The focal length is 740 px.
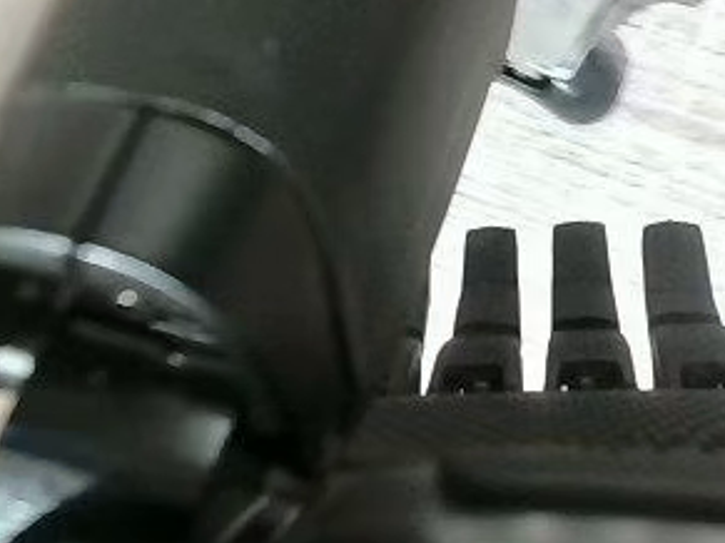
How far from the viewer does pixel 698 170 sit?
55.9 cm

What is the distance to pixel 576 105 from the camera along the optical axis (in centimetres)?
57.8

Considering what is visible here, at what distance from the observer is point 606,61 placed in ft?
1.885

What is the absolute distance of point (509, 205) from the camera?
0.612 metres

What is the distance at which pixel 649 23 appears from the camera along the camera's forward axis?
565mm
